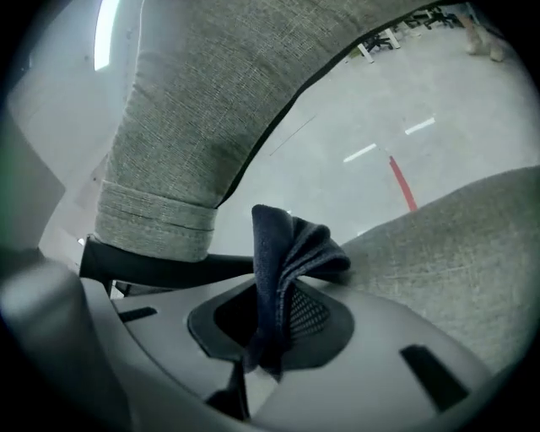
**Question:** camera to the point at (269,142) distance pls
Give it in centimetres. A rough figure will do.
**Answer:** 193cm.

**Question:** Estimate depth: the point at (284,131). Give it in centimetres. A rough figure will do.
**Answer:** 168cm.

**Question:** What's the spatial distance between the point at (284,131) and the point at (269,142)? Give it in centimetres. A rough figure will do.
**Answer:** 34cm.

